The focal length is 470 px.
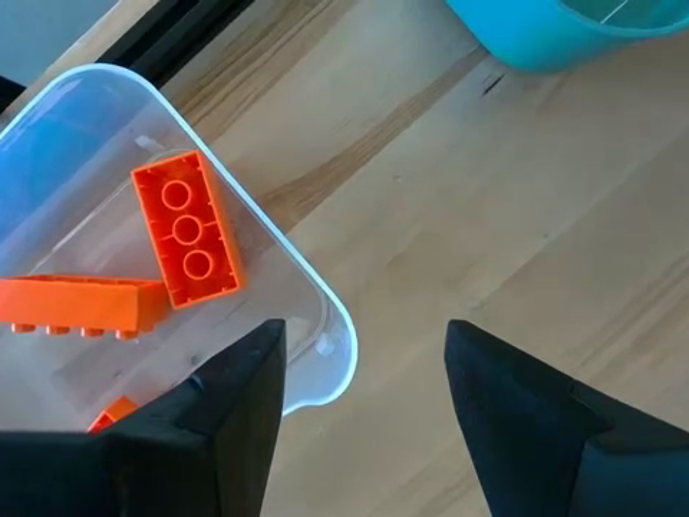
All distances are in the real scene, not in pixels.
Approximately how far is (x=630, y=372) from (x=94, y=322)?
0.249 metres

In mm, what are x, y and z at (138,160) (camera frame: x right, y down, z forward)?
(-101, -48, 225)

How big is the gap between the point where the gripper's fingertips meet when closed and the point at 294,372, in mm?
129

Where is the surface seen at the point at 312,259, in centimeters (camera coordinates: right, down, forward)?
(-1.6, 0.0, 22.8)

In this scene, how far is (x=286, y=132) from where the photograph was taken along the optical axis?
0.740ft

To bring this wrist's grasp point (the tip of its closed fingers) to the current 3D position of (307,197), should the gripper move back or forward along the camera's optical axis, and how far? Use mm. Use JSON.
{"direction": "forward", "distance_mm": 117}

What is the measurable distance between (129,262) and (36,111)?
0.295 feet

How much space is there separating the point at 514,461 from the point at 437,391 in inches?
6.19

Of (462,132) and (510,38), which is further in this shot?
(462,132)

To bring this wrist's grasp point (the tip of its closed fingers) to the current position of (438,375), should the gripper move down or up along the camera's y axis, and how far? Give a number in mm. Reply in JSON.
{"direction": "down", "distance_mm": 37}

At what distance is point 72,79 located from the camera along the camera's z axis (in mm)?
147

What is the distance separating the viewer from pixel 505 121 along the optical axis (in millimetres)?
224

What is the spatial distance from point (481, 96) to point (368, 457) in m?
0.184

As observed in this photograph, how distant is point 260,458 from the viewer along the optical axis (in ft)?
0.267

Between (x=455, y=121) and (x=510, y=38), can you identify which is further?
(x=455, y=121)

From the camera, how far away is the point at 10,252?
22.5cm

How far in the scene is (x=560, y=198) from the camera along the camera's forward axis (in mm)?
225

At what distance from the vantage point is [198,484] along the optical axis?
0.054m

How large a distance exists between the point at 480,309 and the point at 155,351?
16.2 centimetres

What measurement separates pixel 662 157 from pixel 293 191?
177 mm

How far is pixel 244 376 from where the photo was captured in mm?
75

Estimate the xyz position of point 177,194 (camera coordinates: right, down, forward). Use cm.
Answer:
(-7.4, -2.8, 20.4)

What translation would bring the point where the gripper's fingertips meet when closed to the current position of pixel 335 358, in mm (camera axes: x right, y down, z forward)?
(-12, 27, 111)

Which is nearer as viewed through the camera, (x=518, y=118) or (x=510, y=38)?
(x=510, y=38)

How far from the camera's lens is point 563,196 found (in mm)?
225
